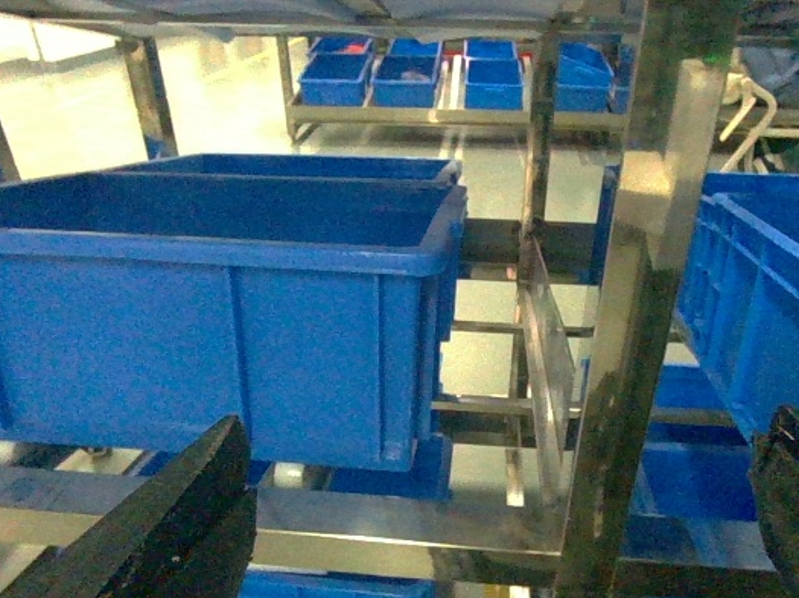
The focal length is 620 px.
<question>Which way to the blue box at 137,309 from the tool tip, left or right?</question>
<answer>left</answer>
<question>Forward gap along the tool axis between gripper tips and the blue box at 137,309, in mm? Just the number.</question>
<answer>295</answer>
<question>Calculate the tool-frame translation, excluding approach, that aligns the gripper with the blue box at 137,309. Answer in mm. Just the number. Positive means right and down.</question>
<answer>-226, 155</answer>
